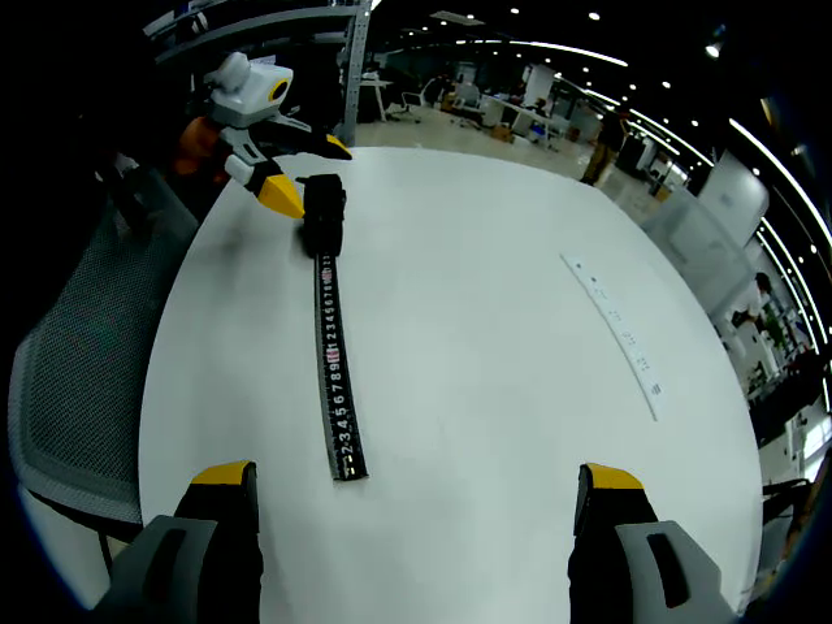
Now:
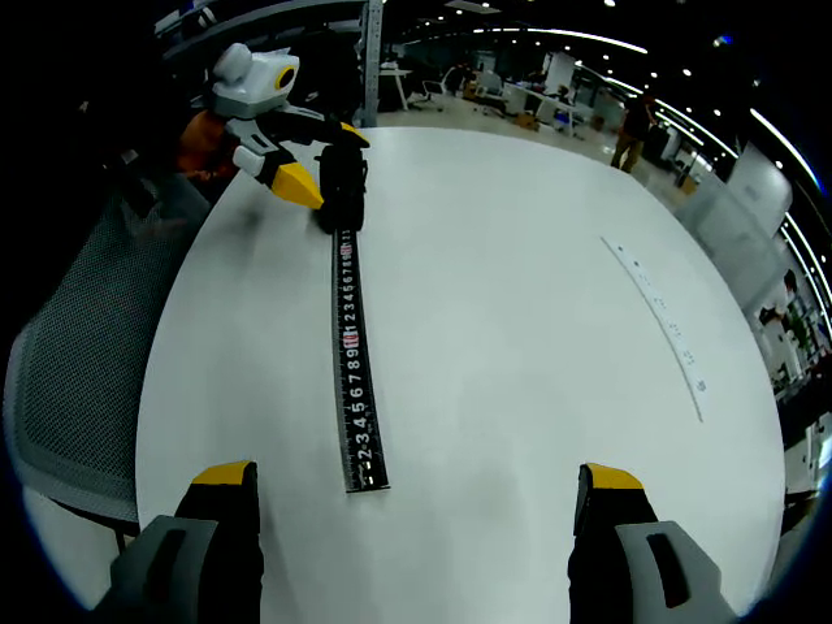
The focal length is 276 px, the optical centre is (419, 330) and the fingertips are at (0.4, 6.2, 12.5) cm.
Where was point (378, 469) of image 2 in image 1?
[359, 462]
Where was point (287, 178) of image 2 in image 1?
[274, 189]
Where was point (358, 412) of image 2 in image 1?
[340, 416]
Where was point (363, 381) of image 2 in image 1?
[344, 390]
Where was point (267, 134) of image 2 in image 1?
[257, 144]
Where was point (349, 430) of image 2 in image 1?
[333, 430]
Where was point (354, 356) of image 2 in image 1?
[336, 370]
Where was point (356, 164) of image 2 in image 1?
[337, 194]
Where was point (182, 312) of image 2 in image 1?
[178, 324]
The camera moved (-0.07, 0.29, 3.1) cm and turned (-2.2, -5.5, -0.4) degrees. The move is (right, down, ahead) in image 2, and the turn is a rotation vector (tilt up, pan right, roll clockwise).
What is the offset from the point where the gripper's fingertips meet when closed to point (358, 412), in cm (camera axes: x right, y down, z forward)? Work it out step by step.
In image 1: (340, 416)
Lens distortion: too large to triangulate
Depth ≈ 16.4 cm
Right of the camera ≈ -3.8 cm
Down from the camera ≈ 5.1 cm
Offset = (right, down, depth) - fingertips = (-3.8, 5.1, 16.4) - (0.4, 6.2, 12.5) = (-4.2, -1.1, 3.9) cm
Between the fingers? no
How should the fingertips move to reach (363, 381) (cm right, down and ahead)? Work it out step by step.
In image 1: (344, 390)
Lens distortion: small
Without the rotation = (344, 390) rotated by (2.2, 5.5, 0.4) degrees = (372, 377)
Disparity in x = 372 - 363 = 9 px, too small to triangulate
Depth ≈ 17.5 cm
Right of the camera = (x - centre x) × depth / focal length = (363 - 419) × 17.5 / 276 = -3.6 cm
Down from the camera = (y - centre y) × depth / focal length = (381 - 330) × 17.5 / 276 = 3.2 cm
Offset = (right, down, depth) - fingertips = (-3.6, 3.2, 17.5) - (0.4, 6.2, 12.5) = (-4.0, -3.0, 5.0) cm
Between the fingers? no
